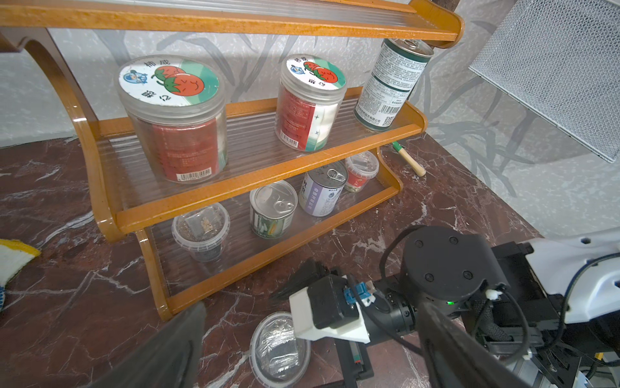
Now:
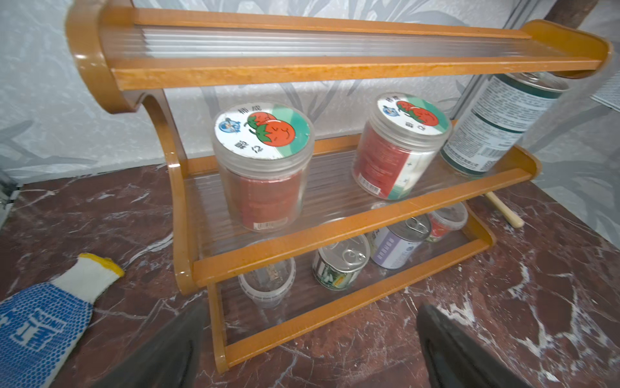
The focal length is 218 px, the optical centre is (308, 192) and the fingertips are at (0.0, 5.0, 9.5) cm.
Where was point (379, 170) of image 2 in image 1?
[294, 124]
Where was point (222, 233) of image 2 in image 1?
[146, 188]
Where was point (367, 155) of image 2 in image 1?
[283, 112]
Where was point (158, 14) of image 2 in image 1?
out of view
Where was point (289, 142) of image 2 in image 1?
[197, 93]
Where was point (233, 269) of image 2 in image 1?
[159, 214]
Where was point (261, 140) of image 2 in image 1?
[169, 91]
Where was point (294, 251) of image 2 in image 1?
[219, 195]
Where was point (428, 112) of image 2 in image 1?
[331, 71]
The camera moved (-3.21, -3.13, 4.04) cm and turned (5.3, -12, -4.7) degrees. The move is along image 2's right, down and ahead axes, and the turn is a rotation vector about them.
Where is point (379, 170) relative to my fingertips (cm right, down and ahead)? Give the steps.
In image 1: (294, 124)
Lens distortion: small
Corrected for the turn = (294, 124) rotated by (-5.3, 12, 4.7) degrees = (344, 146)
Parallax in x = 344 - 379 = -35 px
Pixels from centre = 344 - 308 = 36 px
Depth = (focal length * move right - pixels from centre * move ahead) / parallax = (218 * (-3.21) - 36 * 4.04) / (-35) = (-699.78 - 145.44) / (-35) = -845.22 / (-35) = 24.1 cm
Right of the camera = (x - centre x) * depth / focal length = (379 - 308) * 24.1 / 218 = 7.8 cm
Down from the camera = (y - centre y) * depth / focal length = (170 - 192) * 24.1 / 218 = -2.4 cm
From the fingertips = (right, down, depth) - fingertips = (7.8, -2.4, 24.1) - (0.0, 5.0, 9.5) = (7.8, -7.4, 14.6) cm
If I closed now, would that point be between the fingertips? no
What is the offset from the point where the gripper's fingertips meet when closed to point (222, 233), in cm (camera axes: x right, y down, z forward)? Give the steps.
In image 1: (146, 188)
Lens distortion: small
Corrected for the turn = (146, 188) rotated by (-5.3, 12, 4.7) degrees = (208, 198)
Parallax in y = 198 - 233 = -35 px
Pixels from centre = 198 - 192 = 6 px
Depth = (focal length * move down - pixels from centre * move ahead) / parallax = (218 * (-3.13) - 6 * 4.04) / (-35) = (-682.34 - 24.24) / (-35) = -706.58 / (-35) = 20.2 cm
Right of the camera ~ -8.1 cm
Down from the camera ~ 3.5 cm
From the fingertips = (right, down, depth) - fingertips = (-8.1, 3.5, 20.2) - (0.0, 5.0, 9.5) = (-8.1, -1.5, 10.7) cm
If I closed now, would that point be between the fingertips? no
